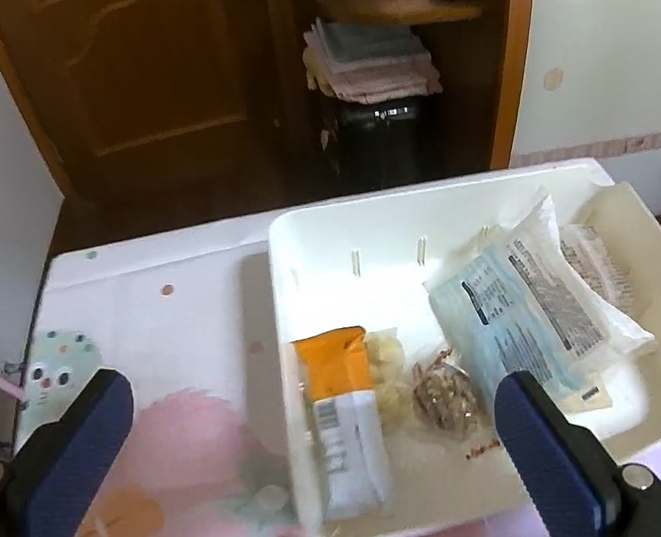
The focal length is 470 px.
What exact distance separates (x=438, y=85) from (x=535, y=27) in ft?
1.14

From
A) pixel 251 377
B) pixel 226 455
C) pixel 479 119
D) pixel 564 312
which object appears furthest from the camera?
pixel 479 119

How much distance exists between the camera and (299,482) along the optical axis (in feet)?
0.76

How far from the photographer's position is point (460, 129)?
102.5 centimetres

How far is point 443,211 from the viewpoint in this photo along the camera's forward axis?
37.9 centimetres

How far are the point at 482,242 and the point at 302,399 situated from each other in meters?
0.23

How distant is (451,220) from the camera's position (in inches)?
15.30

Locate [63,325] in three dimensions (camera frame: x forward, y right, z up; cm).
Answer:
(41.4, -26.6, -6.0)

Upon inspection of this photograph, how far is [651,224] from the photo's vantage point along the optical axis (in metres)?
0.32

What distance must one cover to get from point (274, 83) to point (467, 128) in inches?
26.64

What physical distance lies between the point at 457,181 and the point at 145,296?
0.998 feet

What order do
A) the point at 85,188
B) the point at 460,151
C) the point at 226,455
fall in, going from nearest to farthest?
the point at 226,455 → the point at 460,151 → the point at 85,188

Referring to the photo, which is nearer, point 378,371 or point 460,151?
point 378,371

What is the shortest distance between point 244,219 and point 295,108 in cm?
104.3

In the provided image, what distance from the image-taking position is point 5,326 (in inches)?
40.47

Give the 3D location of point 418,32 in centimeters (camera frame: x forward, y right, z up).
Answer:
(107.0, 23.1, 59.4)

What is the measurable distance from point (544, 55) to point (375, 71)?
410mm

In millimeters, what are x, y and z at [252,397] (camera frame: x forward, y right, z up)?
(358, -60, -102)

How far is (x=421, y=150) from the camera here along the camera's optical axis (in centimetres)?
117.9

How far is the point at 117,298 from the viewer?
43.1cm

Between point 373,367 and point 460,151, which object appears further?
point 460,151

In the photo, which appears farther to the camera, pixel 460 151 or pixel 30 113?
pixel 30 113

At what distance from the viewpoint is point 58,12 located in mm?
1026
